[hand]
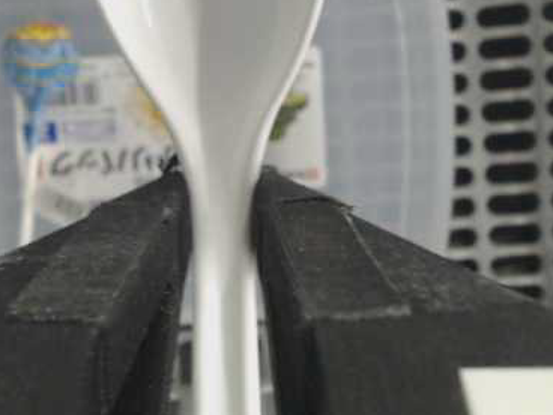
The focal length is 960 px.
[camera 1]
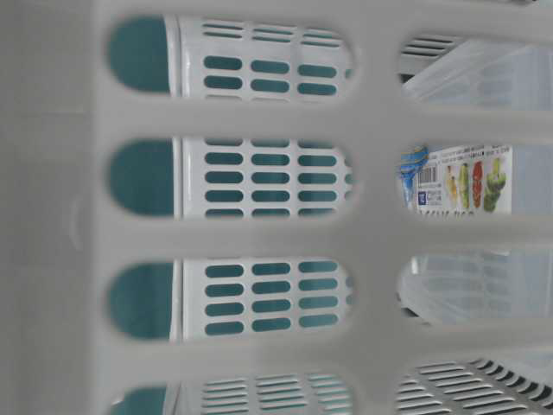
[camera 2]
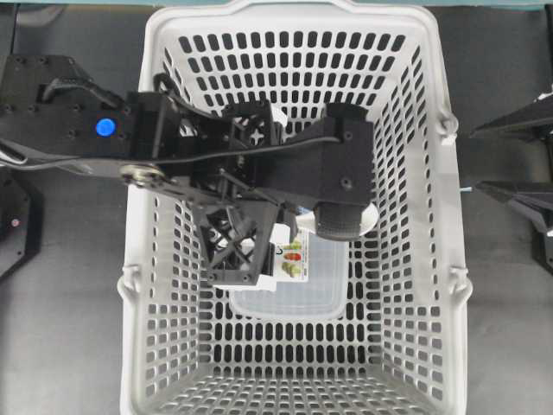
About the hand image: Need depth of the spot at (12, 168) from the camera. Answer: ~352 mm
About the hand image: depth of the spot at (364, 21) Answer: ~353 mm
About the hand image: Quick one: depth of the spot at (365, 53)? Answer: ~355 mm
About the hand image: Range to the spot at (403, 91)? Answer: ~357 mm
